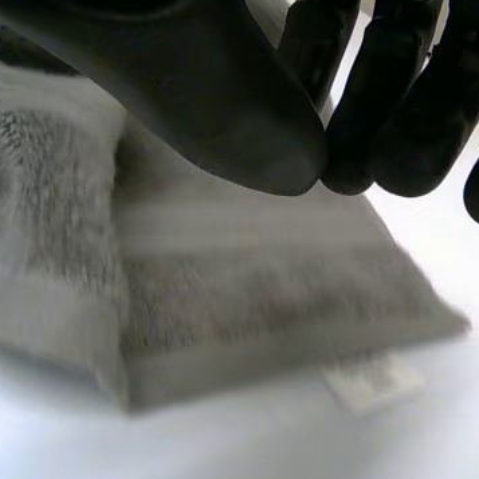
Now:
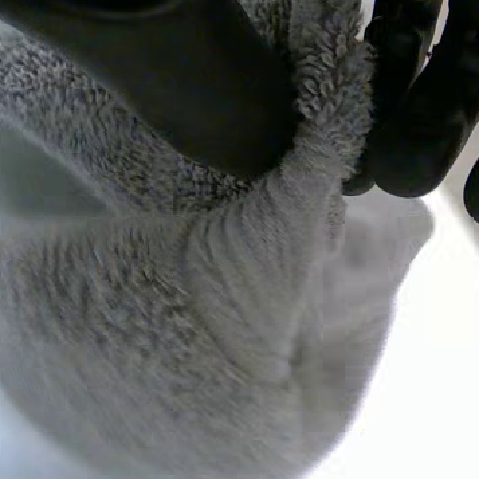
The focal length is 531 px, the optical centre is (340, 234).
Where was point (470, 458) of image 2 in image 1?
out of view
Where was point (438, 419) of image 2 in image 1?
out of view
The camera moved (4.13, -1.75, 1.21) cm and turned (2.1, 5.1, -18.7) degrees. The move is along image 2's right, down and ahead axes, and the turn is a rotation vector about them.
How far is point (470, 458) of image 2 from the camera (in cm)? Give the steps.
Same point in image 1: out of view, so can't triangulate
Depth by eye ≈ 36.3 cm
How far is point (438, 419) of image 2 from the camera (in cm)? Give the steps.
Same point in image 1: out of view, so can't triangulate
Depth by eye ≈ 36.2 cm
